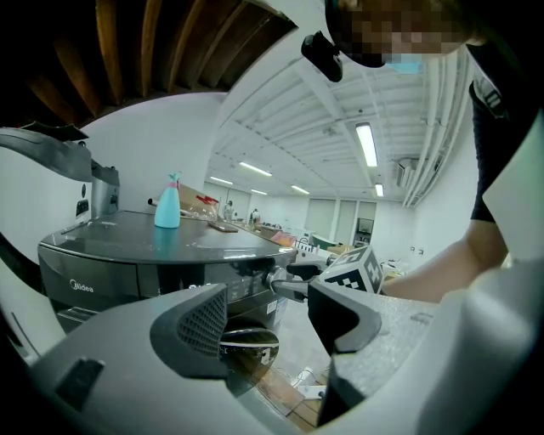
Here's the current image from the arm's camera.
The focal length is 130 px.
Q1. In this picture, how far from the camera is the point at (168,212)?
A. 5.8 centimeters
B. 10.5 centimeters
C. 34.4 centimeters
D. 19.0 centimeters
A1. C

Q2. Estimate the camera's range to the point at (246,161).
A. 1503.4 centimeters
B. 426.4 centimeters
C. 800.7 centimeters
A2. B

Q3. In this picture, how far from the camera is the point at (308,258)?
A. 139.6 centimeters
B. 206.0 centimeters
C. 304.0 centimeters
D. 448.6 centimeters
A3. C

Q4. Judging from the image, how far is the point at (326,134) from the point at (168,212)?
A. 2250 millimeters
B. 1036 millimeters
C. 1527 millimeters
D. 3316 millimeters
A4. A

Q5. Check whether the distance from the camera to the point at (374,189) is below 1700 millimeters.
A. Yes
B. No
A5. B

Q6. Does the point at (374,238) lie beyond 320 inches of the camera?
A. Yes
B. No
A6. B

